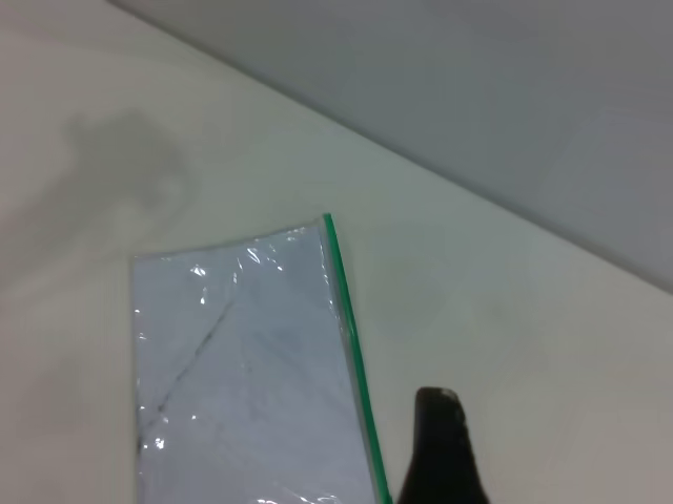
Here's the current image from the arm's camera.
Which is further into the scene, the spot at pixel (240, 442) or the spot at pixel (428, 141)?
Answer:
spot at pixel (428, 141)
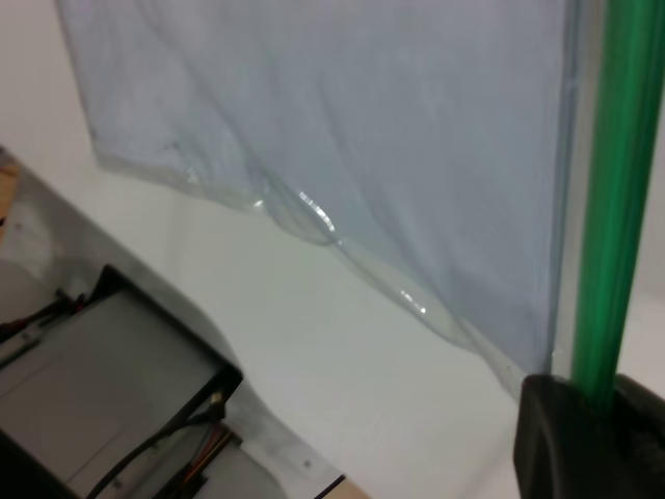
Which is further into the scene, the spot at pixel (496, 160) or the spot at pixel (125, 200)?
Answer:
spot at pixel (125, 200)
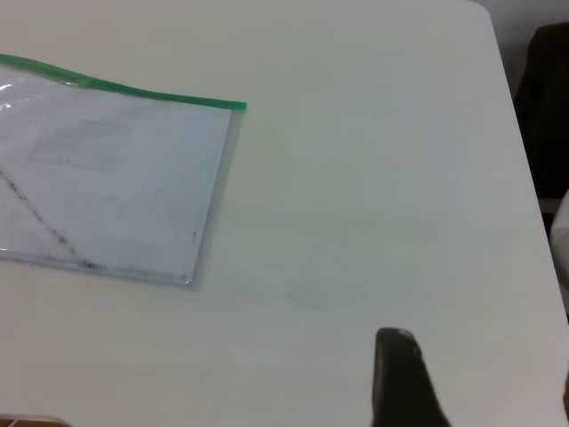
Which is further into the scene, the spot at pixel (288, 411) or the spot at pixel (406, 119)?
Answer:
spot at pixel (406, 119)
